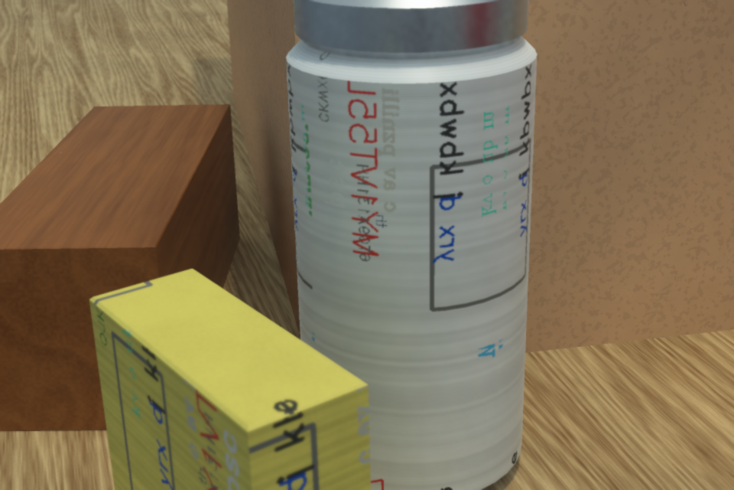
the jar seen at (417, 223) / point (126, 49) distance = 0.716 m.
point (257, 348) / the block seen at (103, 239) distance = 0.129 m.
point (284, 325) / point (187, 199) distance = 0.073 m.
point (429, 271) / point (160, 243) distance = 0.102 m.
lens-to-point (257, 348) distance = 0.231 m.
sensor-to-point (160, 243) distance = 0.342 m.
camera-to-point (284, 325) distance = 0.432 m.
